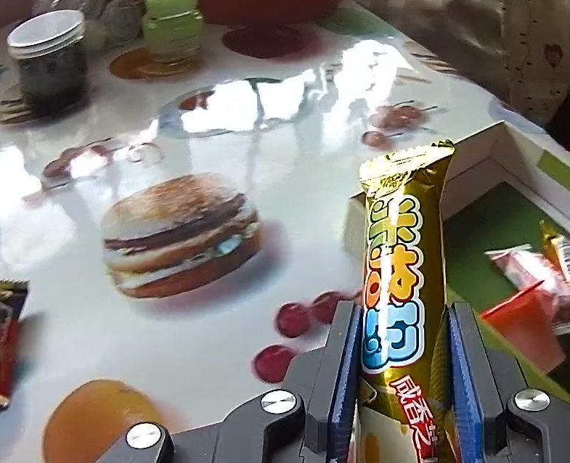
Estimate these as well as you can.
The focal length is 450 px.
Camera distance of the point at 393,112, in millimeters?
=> Roughly 340mm.
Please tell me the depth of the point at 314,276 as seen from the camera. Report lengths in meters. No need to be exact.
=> I'd estimate 0.24m.
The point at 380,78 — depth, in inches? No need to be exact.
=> I'd say 15in.
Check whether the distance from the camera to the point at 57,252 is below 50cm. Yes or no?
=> Yes
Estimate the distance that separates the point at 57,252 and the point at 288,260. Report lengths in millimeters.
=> About 138mm apart.
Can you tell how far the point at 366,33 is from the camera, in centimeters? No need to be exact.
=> Looks like 44cm.
